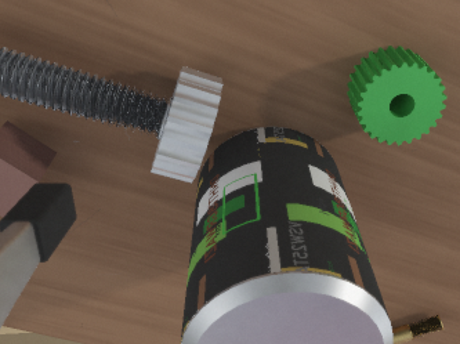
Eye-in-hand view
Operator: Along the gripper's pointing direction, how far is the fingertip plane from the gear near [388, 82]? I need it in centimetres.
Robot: 11.2
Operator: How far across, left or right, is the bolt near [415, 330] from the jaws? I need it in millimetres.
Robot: right: 80
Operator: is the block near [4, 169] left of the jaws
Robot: Yes
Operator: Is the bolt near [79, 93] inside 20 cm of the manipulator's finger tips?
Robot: Yes
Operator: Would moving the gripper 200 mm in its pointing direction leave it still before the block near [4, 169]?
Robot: No
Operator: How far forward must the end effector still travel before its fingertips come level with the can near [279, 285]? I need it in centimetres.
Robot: 2.6
